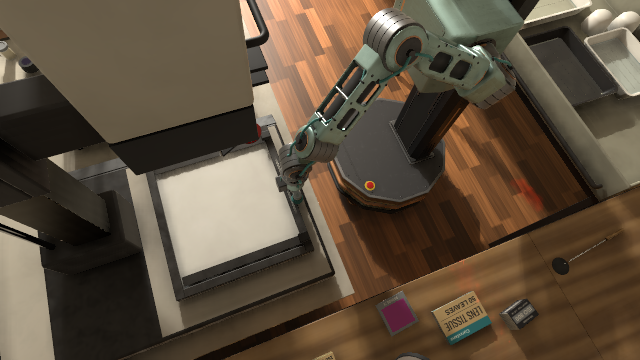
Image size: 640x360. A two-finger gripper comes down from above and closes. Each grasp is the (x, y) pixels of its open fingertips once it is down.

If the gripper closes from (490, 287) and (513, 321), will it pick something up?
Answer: No

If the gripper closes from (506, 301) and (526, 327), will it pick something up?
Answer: Yes

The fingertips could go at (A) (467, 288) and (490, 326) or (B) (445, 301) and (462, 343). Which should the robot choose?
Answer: B

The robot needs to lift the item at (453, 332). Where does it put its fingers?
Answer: [[451, 298], [472, 337]]

